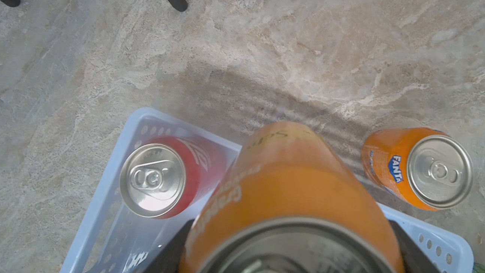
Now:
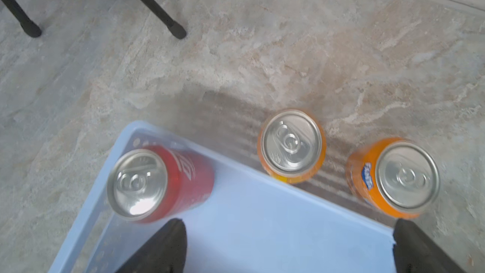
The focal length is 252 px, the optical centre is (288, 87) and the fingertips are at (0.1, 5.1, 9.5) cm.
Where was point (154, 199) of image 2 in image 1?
[173, 195]
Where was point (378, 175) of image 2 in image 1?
[410, 169]
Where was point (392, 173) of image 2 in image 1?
[423, 168]
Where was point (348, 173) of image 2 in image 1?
[365, 157]
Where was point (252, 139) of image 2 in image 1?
[264, 122]
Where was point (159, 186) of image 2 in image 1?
[177, 182]
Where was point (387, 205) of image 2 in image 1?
[417, 199]
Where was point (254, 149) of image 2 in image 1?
[266, 133]
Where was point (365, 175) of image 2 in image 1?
[394, 168]
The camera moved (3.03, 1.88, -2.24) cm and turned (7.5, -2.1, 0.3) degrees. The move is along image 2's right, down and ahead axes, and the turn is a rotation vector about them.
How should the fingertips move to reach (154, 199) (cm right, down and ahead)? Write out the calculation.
Match in image 1: (173, 195)
Lens distortion: small
Corrected for the turn = (173, 195) rotated by (-7.5, 2.1, -0.3) degrees = (177, 235)
Shift in y = 235 − 199 = 36 px
Pixels from centre = 235 − 87 = 148 px
Depth = (focal length × move down − pixels from centre × move ahead) / shift = (252 × 1.88 − 148 × (-2.24)) / 36 = (473.76 − (-331.52)) / 36 = 805.28 / 36 = 22.4 cm
Right of the camera ≈ -11.9 cm
Down from the camera ≈ 9.2 cm
From the fingertips = (right, down, depth) − fingertips = (-11.9, 9.2, 22.4) − (0.1, 5.1, 9.5) = (-12.0, 4.1, 12.9) cm
Would the fingertips close on that exact spot? no
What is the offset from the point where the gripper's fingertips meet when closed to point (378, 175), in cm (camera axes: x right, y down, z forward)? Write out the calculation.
Match in image 1: (410, 169)
Lens distortion: small
Corrected for the turn = (410, 169) rotated by (-7.5, 2.1, -0.3) degrees = (429, 209)
Shift in x = 429 − 378 = 51 px
Pixels from centre = 429 − 288 = 141 px
Depth = (focal length × move right − pixels from centre × move ahead) / shift = (252 × 3.03 − 141 × (-2.24)) / 51 = (763.56 − (-315.84)) / 51 = 1079.4 / 51 = 21.2 cm
Right of the camera ≈ 7.6 cm
Down from the camera ≈ 6.8 cm
From the fingertips = (right, down, depth) − fingertips = (7.6, 6.8, 21.2) − (0.1, 5.1, 9.5) = (7.5, 1.7, 11.7) cm
Would the fingertips close on that exact spot? no
